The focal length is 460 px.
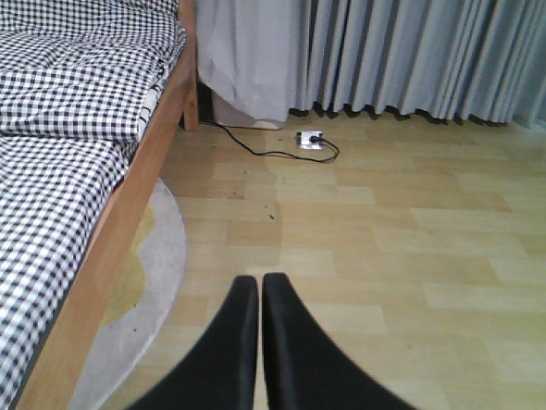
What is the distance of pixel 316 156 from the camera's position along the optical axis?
78.56 inches

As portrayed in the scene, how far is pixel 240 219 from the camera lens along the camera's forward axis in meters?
1.606

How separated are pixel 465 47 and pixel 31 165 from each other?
1.896 m

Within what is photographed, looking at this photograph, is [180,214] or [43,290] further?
[180,214]

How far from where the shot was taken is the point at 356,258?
58.60 inches

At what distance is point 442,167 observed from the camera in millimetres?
1982

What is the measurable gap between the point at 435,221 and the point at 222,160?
870 mm

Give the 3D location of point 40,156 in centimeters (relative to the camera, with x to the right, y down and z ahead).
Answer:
(-48.1, -10.0, 93.7)

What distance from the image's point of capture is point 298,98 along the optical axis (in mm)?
2243

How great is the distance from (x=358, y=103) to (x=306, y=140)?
390 mm

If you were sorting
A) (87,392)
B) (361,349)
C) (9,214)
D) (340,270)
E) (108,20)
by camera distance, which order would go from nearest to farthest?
(9,214) < (87,392) < (361,349) < (340,270) < (108,20)

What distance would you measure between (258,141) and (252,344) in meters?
2.023

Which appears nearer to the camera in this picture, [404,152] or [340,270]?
[340,270]

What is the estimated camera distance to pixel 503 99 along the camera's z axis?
7.295 feet

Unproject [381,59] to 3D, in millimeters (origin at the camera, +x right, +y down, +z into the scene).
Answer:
(513, -688, 2171)

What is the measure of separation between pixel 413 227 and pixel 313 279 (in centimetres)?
46.9

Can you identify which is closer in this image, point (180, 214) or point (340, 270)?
point (340, 270)

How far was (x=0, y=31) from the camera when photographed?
4.274 feet

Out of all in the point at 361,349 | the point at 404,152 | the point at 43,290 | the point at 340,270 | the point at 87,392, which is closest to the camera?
the point at 43,290

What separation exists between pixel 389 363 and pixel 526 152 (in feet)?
4.694

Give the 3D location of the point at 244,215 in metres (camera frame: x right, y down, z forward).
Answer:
(-0.100, 0.037, 1.633)

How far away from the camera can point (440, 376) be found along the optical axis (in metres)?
1.165

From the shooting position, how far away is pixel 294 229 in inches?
62.51
